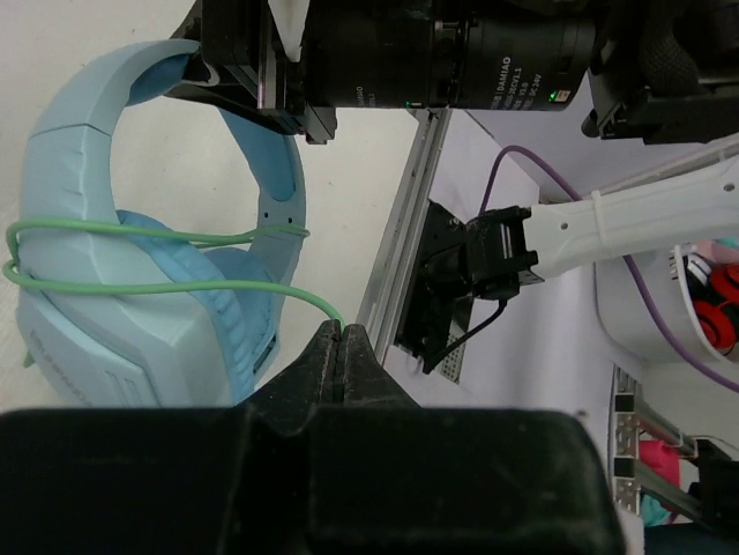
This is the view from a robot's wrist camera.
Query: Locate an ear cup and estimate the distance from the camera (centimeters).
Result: (x=139, y=335), 16.0 centimetres
